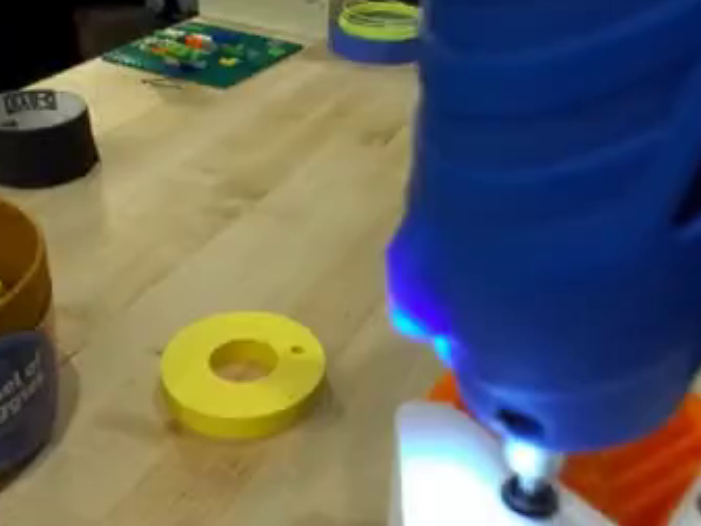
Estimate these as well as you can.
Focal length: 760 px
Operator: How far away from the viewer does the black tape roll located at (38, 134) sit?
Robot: 57.4 centimetres
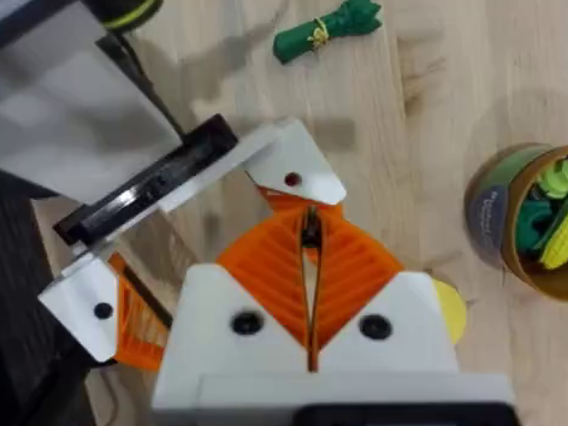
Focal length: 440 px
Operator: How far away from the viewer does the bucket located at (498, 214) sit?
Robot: 37.4 centimetres
